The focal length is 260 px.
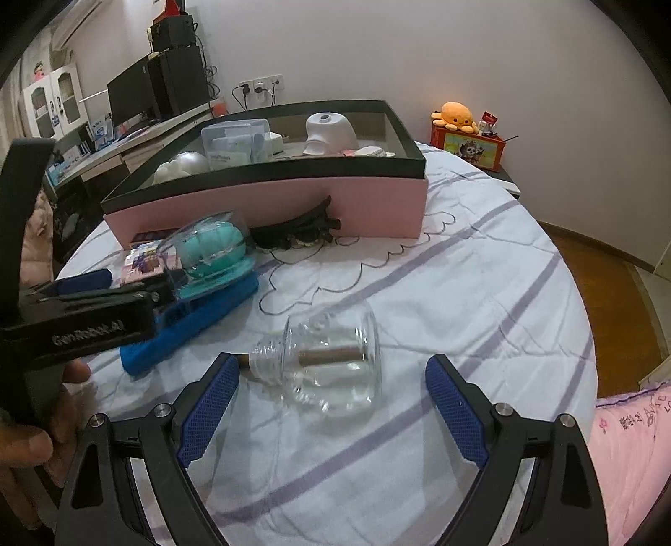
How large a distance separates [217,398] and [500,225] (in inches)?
8.98

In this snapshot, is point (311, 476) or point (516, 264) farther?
point (516, 264)

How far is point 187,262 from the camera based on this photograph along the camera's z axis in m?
0.126

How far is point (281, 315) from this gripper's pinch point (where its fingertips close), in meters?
0.038

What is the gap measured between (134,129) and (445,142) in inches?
66.70

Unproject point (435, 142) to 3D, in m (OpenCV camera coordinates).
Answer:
(0.476, -0.658, 0.969)

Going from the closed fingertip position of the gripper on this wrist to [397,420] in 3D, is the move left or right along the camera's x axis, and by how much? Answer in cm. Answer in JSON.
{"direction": "right", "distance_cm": 2.8}

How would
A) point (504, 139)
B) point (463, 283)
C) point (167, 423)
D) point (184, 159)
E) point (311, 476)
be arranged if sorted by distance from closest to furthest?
1. point (167, 423)
2. point (311, 476)
3. point (463, 283)
4. point (184, 159)
5. point (504, 139)

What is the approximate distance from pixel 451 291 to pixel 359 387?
79 millimetres

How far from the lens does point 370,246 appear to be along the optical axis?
0.562ft

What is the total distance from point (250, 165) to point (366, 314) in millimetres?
116

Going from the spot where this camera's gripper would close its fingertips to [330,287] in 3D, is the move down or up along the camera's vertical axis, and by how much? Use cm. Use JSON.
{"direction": "up", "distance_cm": 3.7}

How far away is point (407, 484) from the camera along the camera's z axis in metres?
0.079

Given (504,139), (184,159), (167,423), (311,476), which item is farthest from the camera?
(504,139)

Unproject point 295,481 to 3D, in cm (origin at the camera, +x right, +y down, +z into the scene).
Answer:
(-1.4, 7.9, 8.4)

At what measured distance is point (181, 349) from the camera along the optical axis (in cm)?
13.0

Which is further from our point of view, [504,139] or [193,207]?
[504,139]

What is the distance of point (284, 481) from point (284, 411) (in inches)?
1.29

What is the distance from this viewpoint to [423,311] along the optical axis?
134 millimetres

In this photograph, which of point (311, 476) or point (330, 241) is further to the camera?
point (330, 241)

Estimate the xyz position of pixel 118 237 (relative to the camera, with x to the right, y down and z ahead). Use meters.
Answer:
(-0.212, -0.051, 0.190)

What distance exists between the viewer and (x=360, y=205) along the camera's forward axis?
16.0cm

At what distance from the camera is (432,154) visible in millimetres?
269

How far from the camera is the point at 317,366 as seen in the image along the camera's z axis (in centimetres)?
10.8

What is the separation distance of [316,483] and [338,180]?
0.522 ft

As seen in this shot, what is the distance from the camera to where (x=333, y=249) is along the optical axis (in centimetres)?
17.3

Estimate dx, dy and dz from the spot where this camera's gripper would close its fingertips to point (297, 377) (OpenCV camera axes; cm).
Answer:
(-1.5, 0.2, -2.2)
